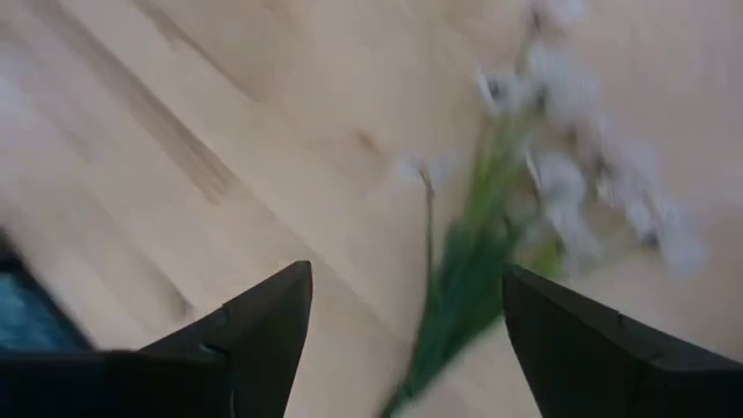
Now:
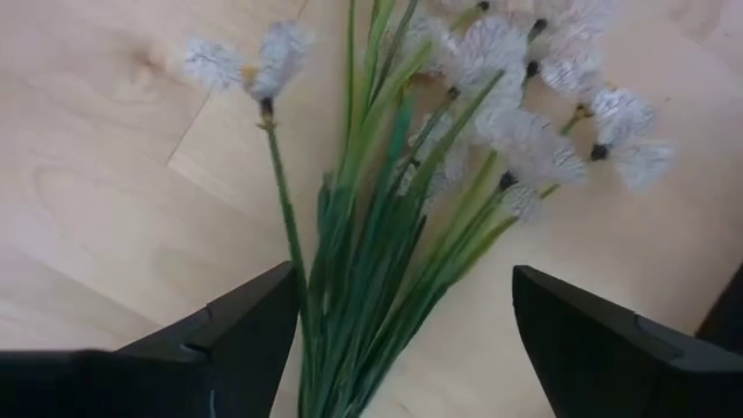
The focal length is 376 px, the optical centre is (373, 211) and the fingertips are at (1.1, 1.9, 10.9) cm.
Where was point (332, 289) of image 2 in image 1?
[443, 291]
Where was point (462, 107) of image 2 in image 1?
[541, 201]
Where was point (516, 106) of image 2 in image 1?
[571, 206]
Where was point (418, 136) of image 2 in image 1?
[512, 208]
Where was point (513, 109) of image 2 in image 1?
[569, 208]
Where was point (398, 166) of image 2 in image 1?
[497, 221]
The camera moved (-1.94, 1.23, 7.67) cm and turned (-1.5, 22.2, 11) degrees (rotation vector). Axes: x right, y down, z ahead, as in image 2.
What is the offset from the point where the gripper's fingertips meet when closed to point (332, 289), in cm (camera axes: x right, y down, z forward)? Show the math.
Same point in image 1: (443, 291)
Lens distortion: small, but the shift is too small to rely on once the turn is undone
Depth ~ 12.3 cm
Right of the camera = (x - centre x) * depth / focal length = (332 - 373) * 12.3 / 376 = -1.3 cm
Down from the camera = (y - centre y) * depth / focal length = (289 - 211) * 12.3 / 376 = 2.6 cm
Offset = (right, down, depth) - fingertips = (-1.3, 2.6, 12.3) - (1.1, 1.9, 10.9) = (-2.4, 0.7, 1.4) cm
If I closed now, would that point be between the fingertips? maybe
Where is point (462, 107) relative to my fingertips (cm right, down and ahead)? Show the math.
Same point in image 1: (541, 201)
Lens distortion: small
Without the rotation = (541, 201) rotated by (1.5, -22.2, -11) degrees = (381, 176)
Parallax in x = 381 - 462 = -81 px
Pixels from centre = 381 - 373 = 8 px
Depth = (focal length * move right - pixels from centre * move ahead) / parallax = (376 * (-1.94) - 8 * 7.67) / (-81) = (-729.44 - 61.36) / (-81) = -790.8 / (-81) = 9.8 cm
Right of the camera = (x - centre x) * depth / focal length = (462 - 373) * 9.8 / 376 = 2.3 cm
Down from the camera = (y - centre y) * depth / focal length = (107 - 211) * 9.8 / 376 = -2.7 cm
Offset = (right, down, depth) - fingertips = (2.3, -2.7, 9.8) - (1.1, 1.9, 10.9) = (1.2, -4.6, -1.1) cm
If I closed now, would that point be between the fingertips? no
